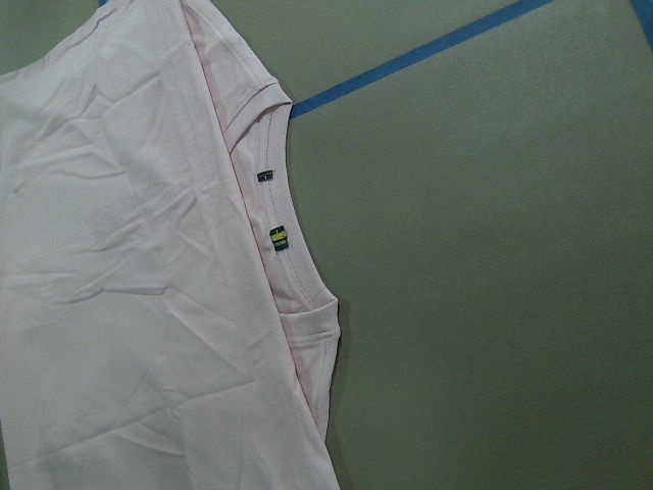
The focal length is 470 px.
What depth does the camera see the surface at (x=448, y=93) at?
I'd estimate 31.0 cm.

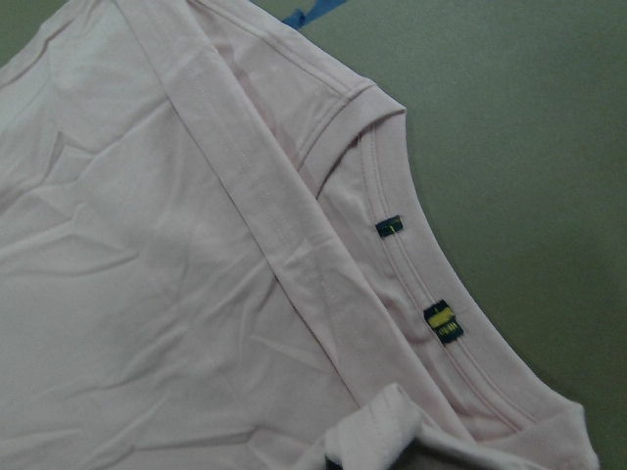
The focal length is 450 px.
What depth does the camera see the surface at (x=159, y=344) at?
I'd estimate 25.2 cm.

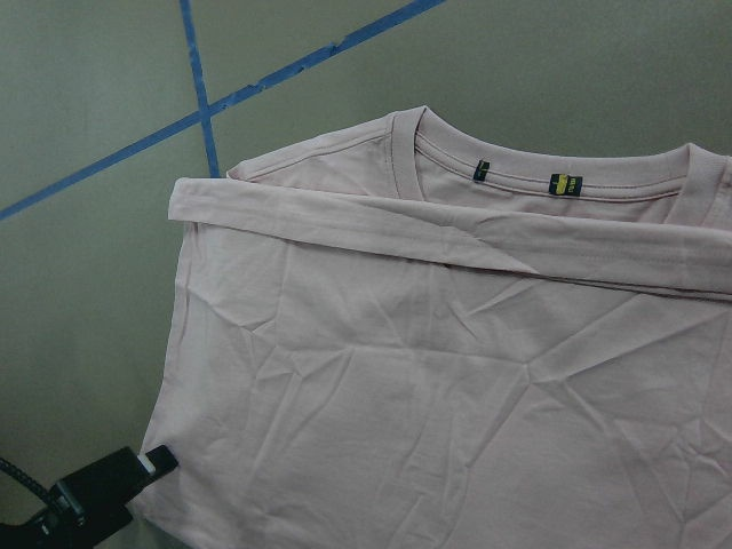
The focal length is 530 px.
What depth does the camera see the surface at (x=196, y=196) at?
I'd estimate 42.7 cm.

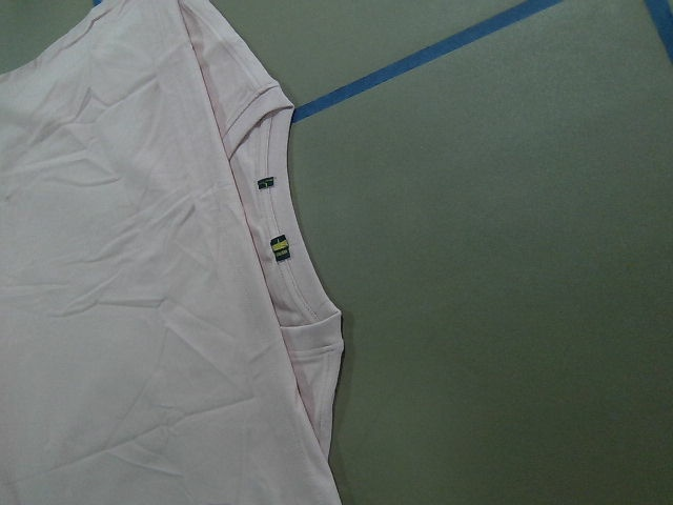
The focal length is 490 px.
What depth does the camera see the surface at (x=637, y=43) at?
I'd estimate 27.0 cm.

